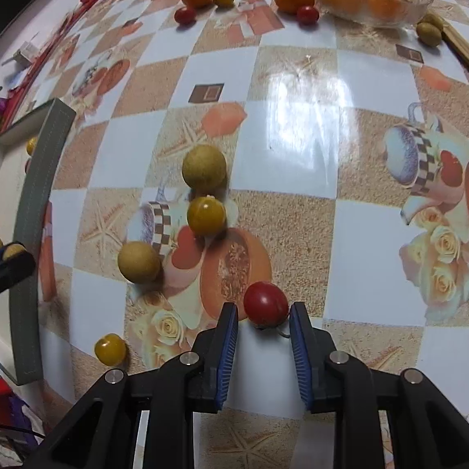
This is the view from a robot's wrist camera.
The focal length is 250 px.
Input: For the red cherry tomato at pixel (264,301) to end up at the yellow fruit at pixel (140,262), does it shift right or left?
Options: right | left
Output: left
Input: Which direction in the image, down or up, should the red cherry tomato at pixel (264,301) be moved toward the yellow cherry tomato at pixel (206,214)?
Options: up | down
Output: up
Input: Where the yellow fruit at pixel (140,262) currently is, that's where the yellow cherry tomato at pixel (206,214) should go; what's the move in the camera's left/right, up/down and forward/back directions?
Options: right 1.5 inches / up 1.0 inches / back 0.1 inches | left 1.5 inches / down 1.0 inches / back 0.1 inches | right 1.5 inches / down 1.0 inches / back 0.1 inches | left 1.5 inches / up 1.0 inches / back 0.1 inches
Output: left 1.5 inches / down 1.0 inches / back 0.1 inches
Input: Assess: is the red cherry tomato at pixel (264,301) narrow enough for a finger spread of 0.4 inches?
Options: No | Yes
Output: No
